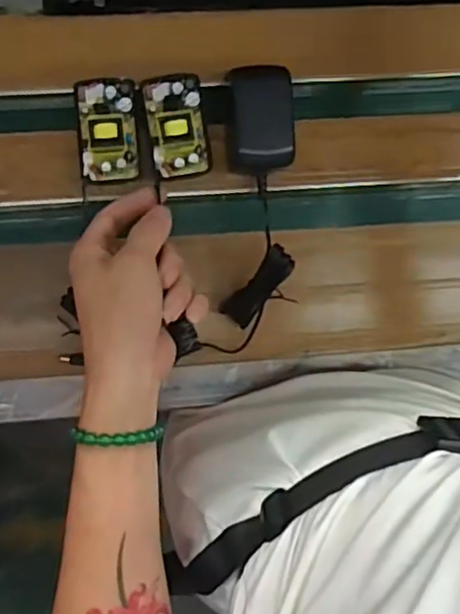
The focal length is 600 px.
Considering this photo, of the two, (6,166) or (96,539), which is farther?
(6,166)

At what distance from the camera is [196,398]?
0.484 m

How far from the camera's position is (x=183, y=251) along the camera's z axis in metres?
0.474

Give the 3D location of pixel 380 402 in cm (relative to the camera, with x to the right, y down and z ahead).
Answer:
(9.4, 6.1, 39.3)

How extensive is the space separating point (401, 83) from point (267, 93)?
149 millimetres

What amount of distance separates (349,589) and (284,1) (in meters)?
0.379

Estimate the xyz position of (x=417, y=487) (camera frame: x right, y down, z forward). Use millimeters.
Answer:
(94, 92, 318)

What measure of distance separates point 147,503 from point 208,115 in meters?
0.272

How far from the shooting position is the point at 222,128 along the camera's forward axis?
433 mm

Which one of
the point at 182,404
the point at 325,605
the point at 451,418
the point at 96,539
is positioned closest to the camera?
the point at 325,605

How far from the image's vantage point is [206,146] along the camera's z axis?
416 mm

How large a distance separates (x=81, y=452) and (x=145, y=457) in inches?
1.51

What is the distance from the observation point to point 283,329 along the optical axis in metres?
0.517

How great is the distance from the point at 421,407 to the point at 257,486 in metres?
0.112

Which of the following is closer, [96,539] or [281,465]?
[96,539]

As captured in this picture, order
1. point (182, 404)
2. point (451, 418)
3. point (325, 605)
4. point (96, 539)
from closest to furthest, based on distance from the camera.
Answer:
1. point (325, 605)
2. point (96, 539)
3. point (451, 418)
4. point (182, 404)

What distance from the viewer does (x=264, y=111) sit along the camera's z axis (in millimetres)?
407

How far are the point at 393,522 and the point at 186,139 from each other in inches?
10.43

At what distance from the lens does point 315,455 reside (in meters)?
0.373

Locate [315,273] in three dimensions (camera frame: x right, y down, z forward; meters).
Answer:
(0.073, -0.029, 0.533)

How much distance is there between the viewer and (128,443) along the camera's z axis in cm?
33.2

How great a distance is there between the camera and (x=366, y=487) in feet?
1.091
